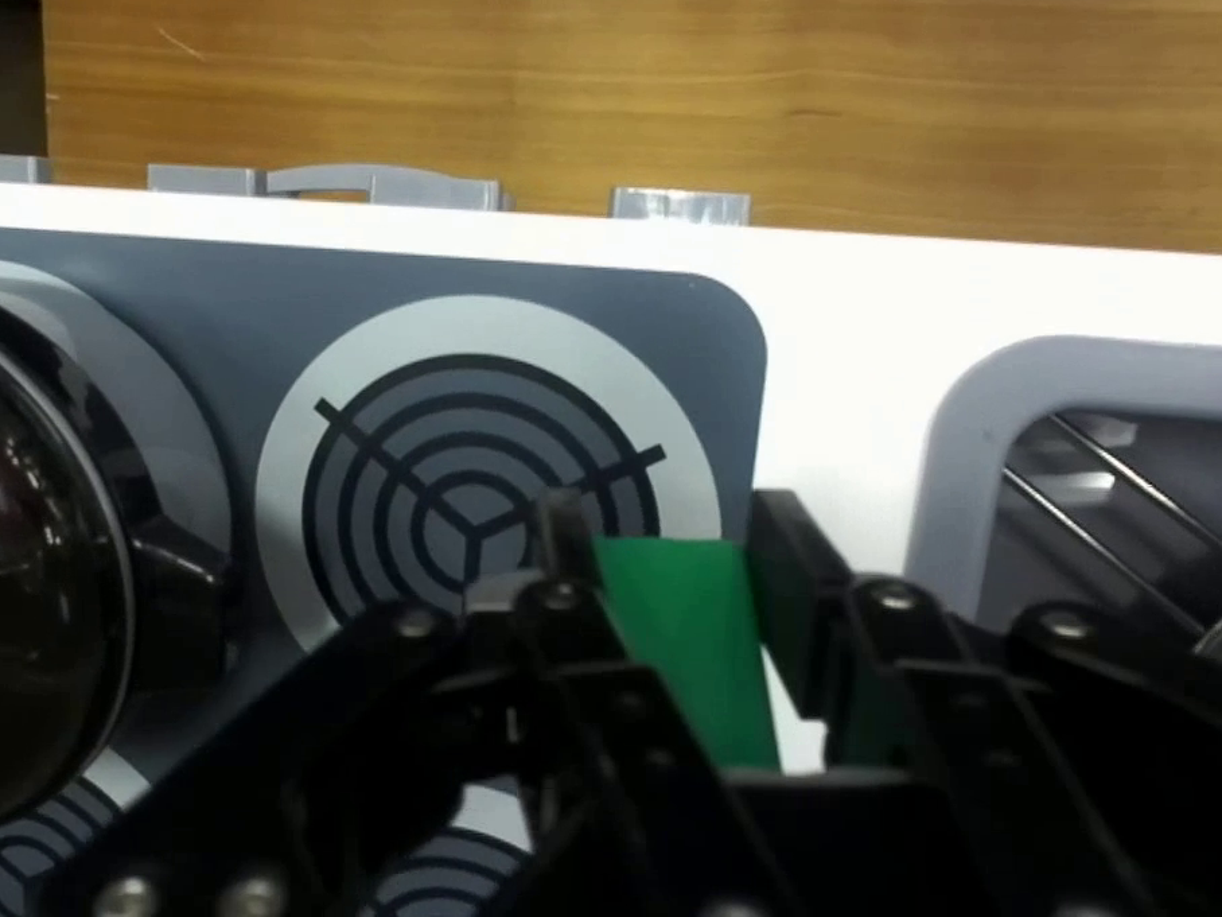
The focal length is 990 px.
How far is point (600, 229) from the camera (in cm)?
22.3
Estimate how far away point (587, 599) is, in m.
0.127
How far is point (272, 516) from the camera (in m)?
0.260
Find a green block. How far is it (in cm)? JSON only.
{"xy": [677, 591], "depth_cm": 16.3}
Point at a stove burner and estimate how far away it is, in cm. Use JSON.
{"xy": [469, 434], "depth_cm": 24.3}
